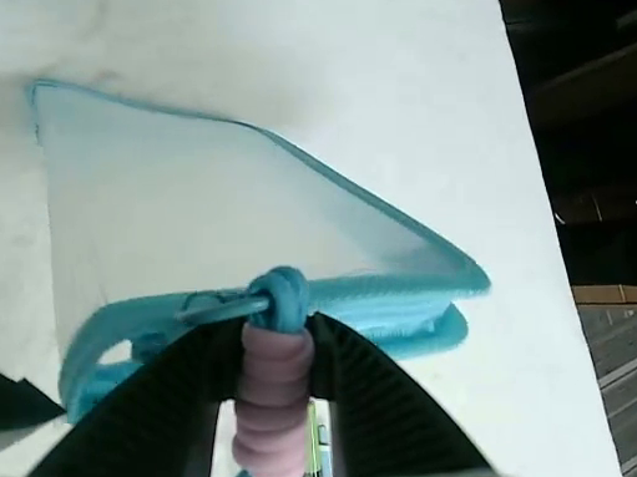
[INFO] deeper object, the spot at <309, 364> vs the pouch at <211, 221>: The pouch at <211, 221>.
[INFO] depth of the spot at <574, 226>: 1.015 meters.
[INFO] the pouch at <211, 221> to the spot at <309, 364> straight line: 0.197 meters.
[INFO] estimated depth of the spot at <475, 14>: 0.413 meters.
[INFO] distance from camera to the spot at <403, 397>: 0.103 meters.
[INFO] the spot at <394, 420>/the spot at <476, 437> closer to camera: The spot at <394, 420>.
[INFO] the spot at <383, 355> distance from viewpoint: 0.118 meters.
